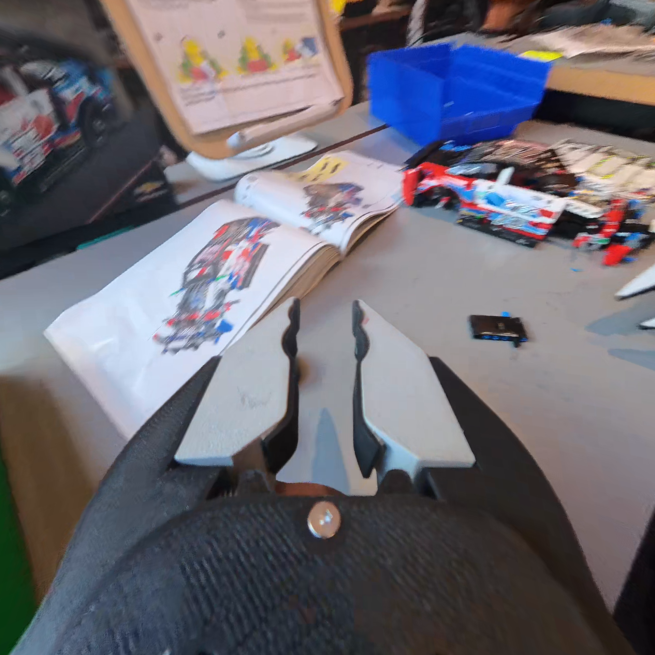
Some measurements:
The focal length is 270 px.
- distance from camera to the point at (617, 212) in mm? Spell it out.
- Three hundred thirteen millimetres
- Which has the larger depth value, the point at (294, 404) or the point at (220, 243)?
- The point at (220, 243)
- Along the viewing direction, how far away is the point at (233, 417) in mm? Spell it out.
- Seventy-three millimetres
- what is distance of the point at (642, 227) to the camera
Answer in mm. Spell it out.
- Three hundred one millimetres
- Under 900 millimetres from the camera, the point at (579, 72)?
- Yes
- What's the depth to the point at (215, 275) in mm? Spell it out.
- Two hundred ninety-two millimetres
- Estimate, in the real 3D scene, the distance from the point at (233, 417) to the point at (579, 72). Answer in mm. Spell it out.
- Eight hundred six millimetres
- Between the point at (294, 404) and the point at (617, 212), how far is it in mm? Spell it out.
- Four hundred forty millimetres
